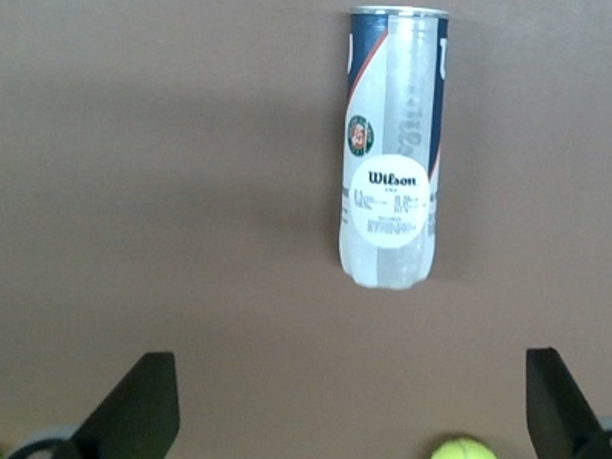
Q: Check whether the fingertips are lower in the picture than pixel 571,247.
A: Yes.
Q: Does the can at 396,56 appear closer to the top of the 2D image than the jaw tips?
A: Yes.
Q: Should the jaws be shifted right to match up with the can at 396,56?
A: yes
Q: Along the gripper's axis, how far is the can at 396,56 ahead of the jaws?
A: The remaining forward travel before the fingers are even with the can at 396,56 is 10.4 in.
